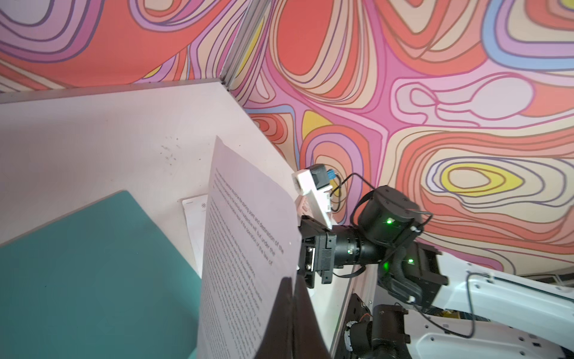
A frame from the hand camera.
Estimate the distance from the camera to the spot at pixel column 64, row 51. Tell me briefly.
The depth is 0.359 meters.

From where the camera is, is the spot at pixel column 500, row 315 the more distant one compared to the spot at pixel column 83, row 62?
no

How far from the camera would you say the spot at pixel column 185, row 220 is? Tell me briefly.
It's roughly 0.390 meters from the lens.

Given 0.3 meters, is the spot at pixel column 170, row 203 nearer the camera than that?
no

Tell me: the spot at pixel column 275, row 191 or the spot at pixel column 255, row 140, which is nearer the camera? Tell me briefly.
The spot at pixel column 275, row 191.

